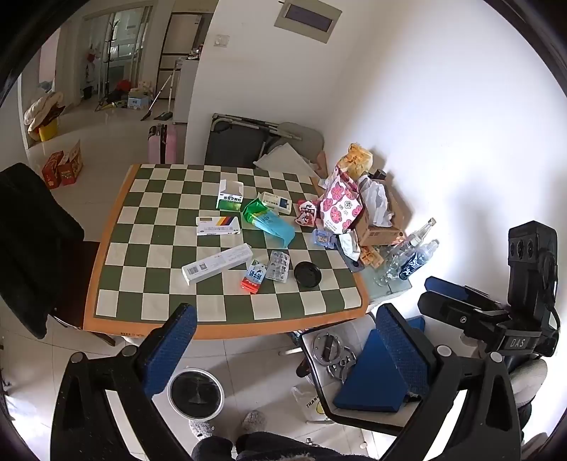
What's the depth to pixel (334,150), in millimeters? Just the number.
1398

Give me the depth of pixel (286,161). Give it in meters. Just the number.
1.469

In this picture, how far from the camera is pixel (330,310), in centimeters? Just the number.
65.3

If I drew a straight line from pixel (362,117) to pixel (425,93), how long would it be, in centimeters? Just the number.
47.4

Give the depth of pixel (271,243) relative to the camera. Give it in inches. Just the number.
29.2

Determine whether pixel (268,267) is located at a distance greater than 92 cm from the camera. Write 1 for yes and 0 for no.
0

